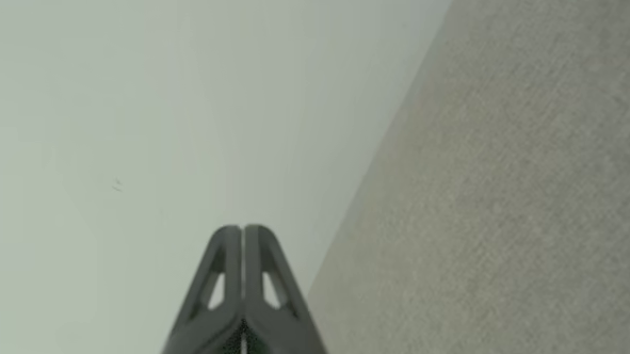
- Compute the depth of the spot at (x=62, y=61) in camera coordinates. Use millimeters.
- Depth: 588 mm.
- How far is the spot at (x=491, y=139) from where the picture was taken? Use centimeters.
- Roughly 28.1 cm.
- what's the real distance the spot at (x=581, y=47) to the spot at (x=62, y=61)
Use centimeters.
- Around 54.5 cm.
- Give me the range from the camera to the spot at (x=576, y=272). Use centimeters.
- Roughly 20.7 cm.
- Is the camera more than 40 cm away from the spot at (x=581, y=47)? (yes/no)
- no
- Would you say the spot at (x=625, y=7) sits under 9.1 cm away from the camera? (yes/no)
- no
